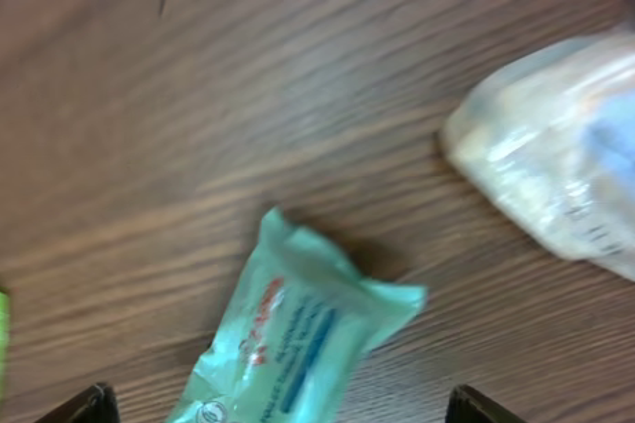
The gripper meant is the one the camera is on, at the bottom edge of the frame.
Sideways distance, fingertips to the cream plastic packet at pixel 584,135 in mm? Answer in JSON. Use signs: + is right. -> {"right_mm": 111}
Sideways distance, fingertips to the green packet at pixel 313,314 in mm? Answer in JSON. Positive means right. -> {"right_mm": 14}
Q: Based on the wrist camera image, which vertical direction must the end effector shift to point directly at the cream plastic packet at pixel 584,135? Answer in JSON. -> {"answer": "up"}
How deep is the cream plastic packet at pixel 584,135 relative to the fingertips, in the gripper's pointing direction in mm? Answer in JSON. -> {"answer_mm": 93}
How far forward until the jaws are level with the green packet at pixel 313,314 in mm? Answer in JSON. -> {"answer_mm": 88}
